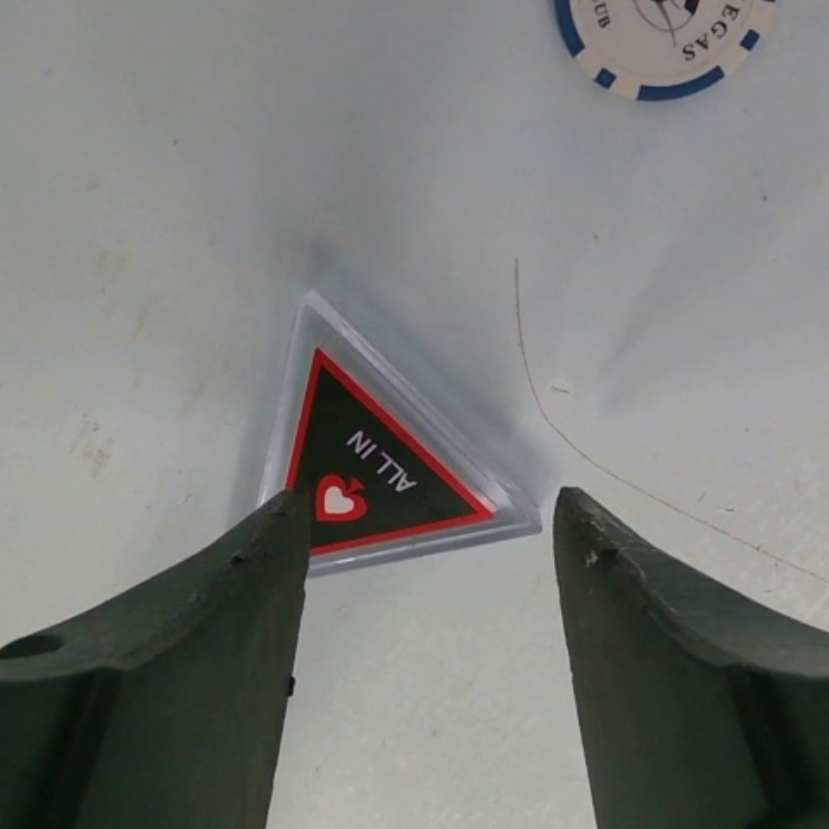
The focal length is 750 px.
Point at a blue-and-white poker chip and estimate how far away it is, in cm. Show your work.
Pixel: (657, 47)
Endpoints: (569, 50), (752, 50)
Size in the image = 752 - 569 = 183 px
Actual size ≈ 3.4 cm
Distance = focal length × actual size / size in the image = 750 × 3.4 / 183 = 13.9 cm
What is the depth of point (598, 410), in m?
0.162
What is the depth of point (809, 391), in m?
0.158
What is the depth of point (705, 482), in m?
0.166
